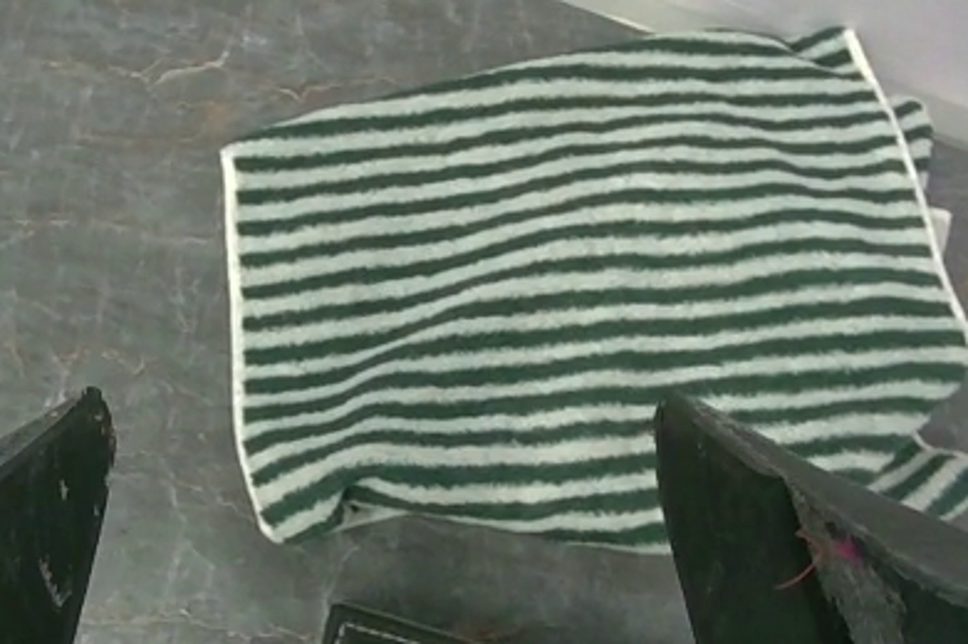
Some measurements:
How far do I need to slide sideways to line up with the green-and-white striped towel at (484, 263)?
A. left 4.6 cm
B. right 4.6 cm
B

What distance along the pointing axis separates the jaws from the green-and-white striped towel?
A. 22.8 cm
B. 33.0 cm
A

